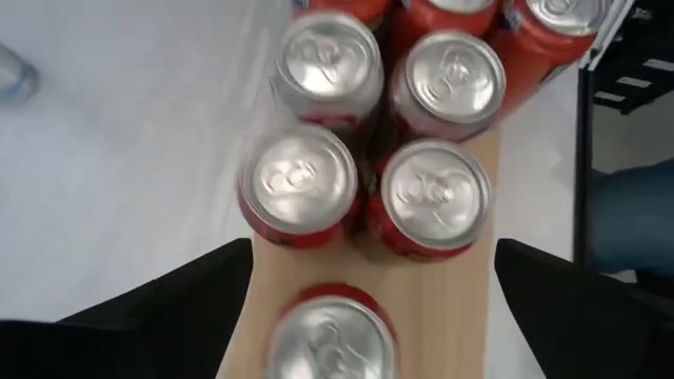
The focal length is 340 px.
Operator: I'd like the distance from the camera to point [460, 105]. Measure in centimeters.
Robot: 17.9 cm.
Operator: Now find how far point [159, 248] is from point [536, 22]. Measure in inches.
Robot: 13.4 in.
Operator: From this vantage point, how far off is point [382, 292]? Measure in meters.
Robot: 0.270 m.
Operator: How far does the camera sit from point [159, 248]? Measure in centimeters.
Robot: 31.1 cm.
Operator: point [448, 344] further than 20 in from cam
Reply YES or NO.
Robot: NO.
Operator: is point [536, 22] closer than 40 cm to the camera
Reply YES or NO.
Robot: YES.
